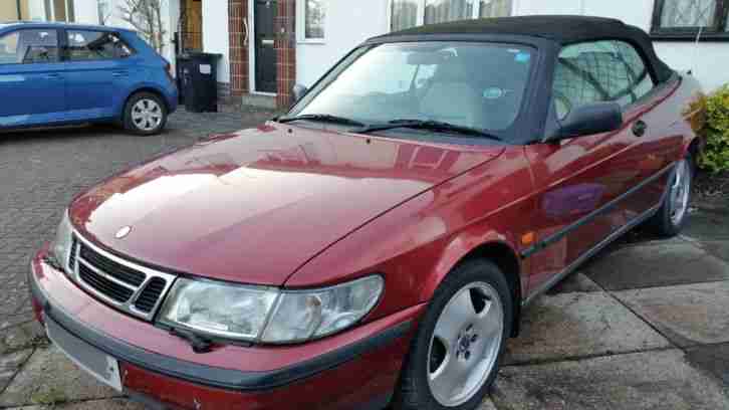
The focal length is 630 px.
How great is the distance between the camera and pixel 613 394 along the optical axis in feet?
9.05

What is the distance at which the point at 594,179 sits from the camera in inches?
127

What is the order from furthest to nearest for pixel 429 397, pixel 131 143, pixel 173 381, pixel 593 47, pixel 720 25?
pixel 131 143 > pixel 720 25 > pixel 593 47 > pixel 429 397 > pixel 173 381

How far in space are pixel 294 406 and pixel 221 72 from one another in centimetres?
1125

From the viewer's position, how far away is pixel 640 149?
3676 millimetres

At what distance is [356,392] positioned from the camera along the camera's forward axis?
2031 millimetres

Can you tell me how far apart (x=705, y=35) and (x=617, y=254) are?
3450 millimetres

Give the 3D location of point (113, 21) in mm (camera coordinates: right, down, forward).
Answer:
(-5910, -4323, 14797)

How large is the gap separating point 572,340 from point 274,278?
1942mm

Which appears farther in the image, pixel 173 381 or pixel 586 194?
pixel 586 194

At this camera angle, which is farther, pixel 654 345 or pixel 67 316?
pixel 654 345

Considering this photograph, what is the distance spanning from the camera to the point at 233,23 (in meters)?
11.8

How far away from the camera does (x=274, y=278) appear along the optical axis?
75.9 inches

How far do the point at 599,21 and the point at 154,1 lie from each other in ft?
37.4

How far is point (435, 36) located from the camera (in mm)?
3574

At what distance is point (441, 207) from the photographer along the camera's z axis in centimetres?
233

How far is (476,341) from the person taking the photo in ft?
8.51

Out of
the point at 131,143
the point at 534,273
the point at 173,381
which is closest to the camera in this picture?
the point at 173,381

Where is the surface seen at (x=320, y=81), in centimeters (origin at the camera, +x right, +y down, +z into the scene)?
(-27, -76, 386)

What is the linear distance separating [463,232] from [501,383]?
35.4 inches

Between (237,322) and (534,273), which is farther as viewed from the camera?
(534,273)

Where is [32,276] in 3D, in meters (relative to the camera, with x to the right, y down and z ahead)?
(-1.38, 0.30, 2.61)

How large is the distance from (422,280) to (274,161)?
0.99m
